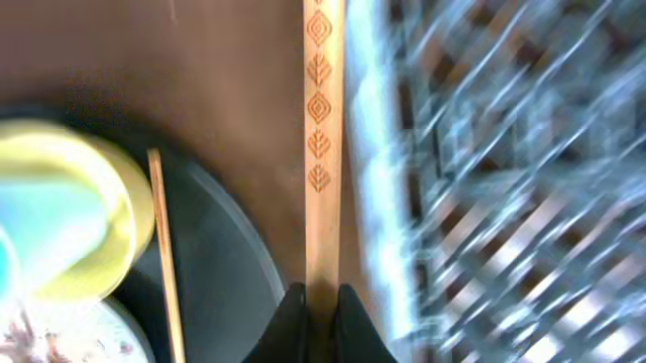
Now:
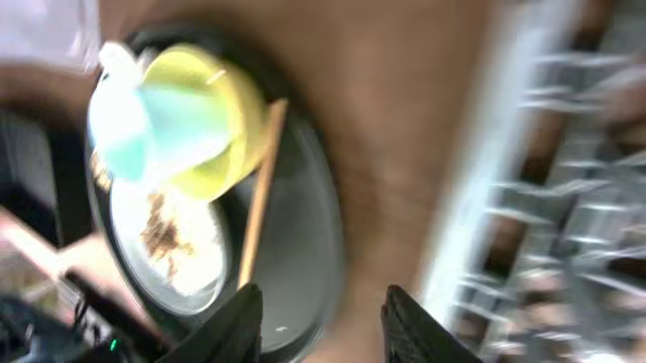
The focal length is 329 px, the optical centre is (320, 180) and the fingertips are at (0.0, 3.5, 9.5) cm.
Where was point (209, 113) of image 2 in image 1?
[77, 191]
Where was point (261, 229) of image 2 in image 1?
[180, 311]
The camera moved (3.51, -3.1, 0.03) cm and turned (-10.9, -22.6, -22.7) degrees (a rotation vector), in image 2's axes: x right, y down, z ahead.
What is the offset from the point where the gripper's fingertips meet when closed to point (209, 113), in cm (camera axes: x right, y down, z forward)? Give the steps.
Same point in image 1: (77, 191)
Lens distortion: small
Without the rotation = (77, 191) rotated by (10.9, 22.6, 22.7) degrees = (255, 74)
Disparity in x = 255 - 209 = 46 px
Pixels from centre = 255 - 320 = -65 px
Depth = (focal length × move right - pixels from centre × move ahead) / disparity = (329 × 3.51 - (-65) × 0.03) / 46 = (1154.79 - (-1.95)) / 46 = 1156.74 / 46 = 25.1 cm
Right of the camera = (x - centre x) × depth / focal length = (209 - 320) × 25.1 / 329 = -8.5 cm
Down from the camera = (y - centre y) × depth / focal length = (113 - 180) × 25.1 / 329 = -5.1 cm
From the fingertips = (right, down, depth) - fingertips = (-8.5, -5.1, 25.1) - (0.0, 3.5, 9.5) = (-8.5, -8.6, 15.6) cm
Would the fingertips close on that exact spot? no
